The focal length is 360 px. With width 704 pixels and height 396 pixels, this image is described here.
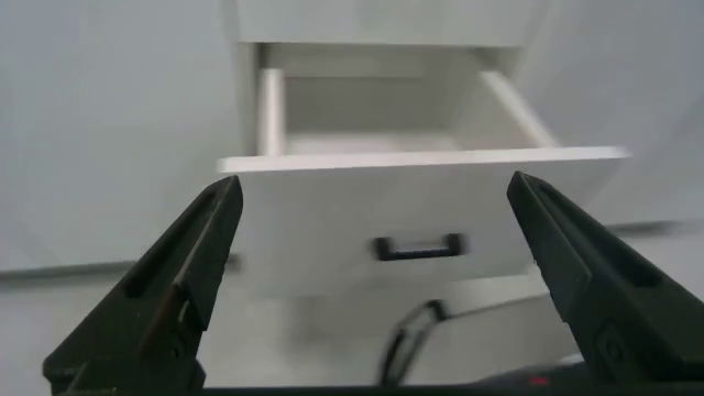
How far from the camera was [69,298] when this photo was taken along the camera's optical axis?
2.443 feet

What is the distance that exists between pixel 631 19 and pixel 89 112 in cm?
73.3

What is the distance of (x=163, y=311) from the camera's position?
0.246 ft

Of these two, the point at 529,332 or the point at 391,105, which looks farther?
the point at 391,105

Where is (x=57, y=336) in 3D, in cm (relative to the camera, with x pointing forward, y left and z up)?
(70.1, 56.3, -26.4)

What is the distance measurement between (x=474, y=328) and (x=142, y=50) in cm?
59.0

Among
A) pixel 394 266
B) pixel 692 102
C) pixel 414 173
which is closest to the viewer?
pixel 414 173

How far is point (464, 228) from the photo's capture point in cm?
38.9

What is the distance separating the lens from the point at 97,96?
0.449 meters

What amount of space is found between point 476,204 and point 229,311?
1.956 ft

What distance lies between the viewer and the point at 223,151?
54.5cm

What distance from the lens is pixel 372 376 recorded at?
70.3cm

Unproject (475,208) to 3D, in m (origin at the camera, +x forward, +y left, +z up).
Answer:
(0.368, -0.129, -0.008)

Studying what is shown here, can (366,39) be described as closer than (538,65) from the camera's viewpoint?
Yes

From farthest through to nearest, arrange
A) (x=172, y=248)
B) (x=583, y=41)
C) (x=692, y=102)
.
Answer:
(x=692, y=102)
(x=583, y=41)
(x=172, y=248)

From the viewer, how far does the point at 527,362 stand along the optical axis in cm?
54.0

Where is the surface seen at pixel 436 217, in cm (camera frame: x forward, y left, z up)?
(36.8, -8.9, -1.7)

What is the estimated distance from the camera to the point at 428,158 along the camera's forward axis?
0.315m

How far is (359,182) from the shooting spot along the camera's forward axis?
311 millimetres

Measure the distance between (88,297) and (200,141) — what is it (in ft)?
1.610

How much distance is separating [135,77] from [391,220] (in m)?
0.353

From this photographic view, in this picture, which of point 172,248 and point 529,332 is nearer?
point 172,248

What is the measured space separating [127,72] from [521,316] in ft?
2.162
